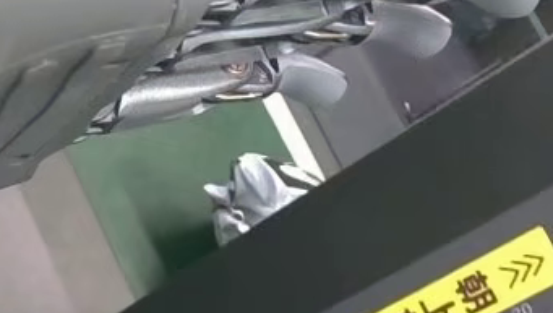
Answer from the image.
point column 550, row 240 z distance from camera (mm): 254
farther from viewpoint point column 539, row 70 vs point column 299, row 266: point column 299, row 266
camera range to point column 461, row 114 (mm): 274
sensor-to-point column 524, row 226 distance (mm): 260
